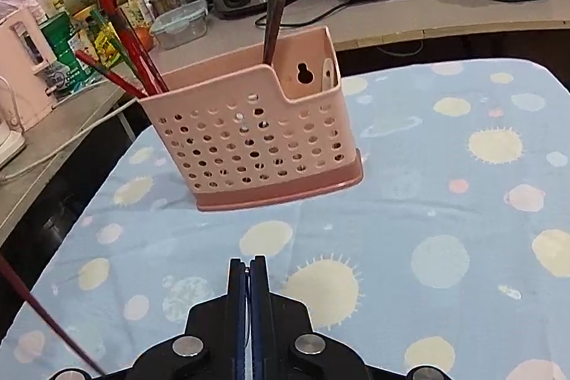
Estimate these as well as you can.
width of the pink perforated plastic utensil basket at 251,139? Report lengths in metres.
About 0.180 m across.
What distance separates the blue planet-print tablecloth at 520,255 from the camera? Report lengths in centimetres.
The blue planet-print tablecloth at 520,255 sits about 23.4 cm away.
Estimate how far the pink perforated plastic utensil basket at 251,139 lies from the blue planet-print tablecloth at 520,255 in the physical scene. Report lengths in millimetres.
It comes to 258 mm.
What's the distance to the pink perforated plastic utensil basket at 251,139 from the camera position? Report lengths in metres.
I'd say 0.353 m.
